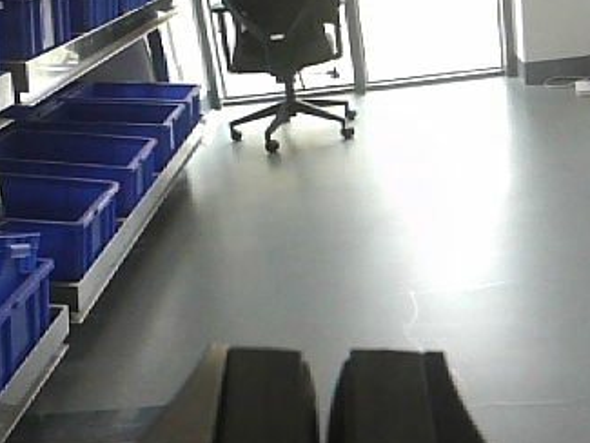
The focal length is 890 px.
Along the viewing direction, how far away is pixel (249, 29) in m? Tell me briefly. 3.9 m.
closest to cam between pixel (84, 433) and pixel (187, 262)? Tell me briefly. Pixel (84, 433) sits closer.
For the log: distance between pixel (84, 433) and pixel (240, 373) in m? Tell me briefly. About 2.0 m.
What's the z-distance of pixel (300, 175) from the camera in m? Tell me briefly. 3.6 m from the camera.
How far is pixel (550, 287) from me, looking through this camera in m? Tell me briefly. 2.3 m from the camera.
camera to pixel (569, 313) longer than camera to pixel (240, 373)? Write 1 for yes and 0 for no. 1
